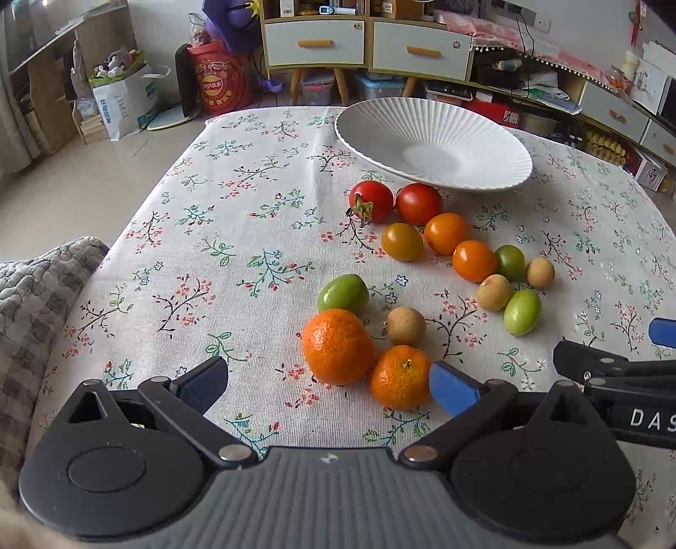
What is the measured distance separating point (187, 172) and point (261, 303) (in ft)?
0.70

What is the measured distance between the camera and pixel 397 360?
0.16m

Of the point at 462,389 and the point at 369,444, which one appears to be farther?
the point at 369,444

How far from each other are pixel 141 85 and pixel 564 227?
158.7 cm

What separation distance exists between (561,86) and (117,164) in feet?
6.25

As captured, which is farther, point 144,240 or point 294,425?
point 144,240

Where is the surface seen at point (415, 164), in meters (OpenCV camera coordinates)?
(0.091, -0.129, 0.301)

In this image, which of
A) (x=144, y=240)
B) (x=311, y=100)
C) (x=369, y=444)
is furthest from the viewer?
(x=311, y=100)

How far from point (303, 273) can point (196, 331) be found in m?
0.09

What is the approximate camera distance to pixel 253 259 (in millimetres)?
238

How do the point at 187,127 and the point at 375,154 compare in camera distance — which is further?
the point at 187,127

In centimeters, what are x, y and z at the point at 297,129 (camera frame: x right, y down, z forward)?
(-4.0, -20.5, 36.6)

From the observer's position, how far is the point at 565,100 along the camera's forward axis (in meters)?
0.82

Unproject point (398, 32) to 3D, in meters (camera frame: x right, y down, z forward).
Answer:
(0.242, -0.893, 0.804)

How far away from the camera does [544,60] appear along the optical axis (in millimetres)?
737

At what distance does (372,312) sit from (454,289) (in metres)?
0.07

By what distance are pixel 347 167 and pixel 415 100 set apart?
0.15 meters

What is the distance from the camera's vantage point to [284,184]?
29.6 centimetres

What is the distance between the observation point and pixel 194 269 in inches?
9.29

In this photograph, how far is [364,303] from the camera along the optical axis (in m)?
0.20

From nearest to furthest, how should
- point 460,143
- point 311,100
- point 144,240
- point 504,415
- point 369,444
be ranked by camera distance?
point 504,415 → point 369,444 → point 144,240 → point 460,143 → point 311,100

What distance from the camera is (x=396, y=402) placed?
0.519 feet

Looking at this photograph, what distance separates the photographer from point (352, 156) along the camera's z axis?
0.32 meters
